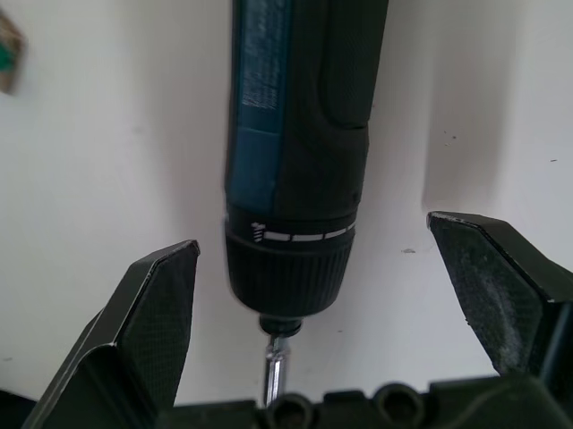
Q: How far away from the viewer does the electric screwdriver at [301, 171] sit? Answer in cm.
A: 8
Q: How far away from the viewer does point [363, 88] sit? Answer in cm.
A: 8
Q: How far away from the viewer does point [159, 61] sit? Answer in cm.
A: 11
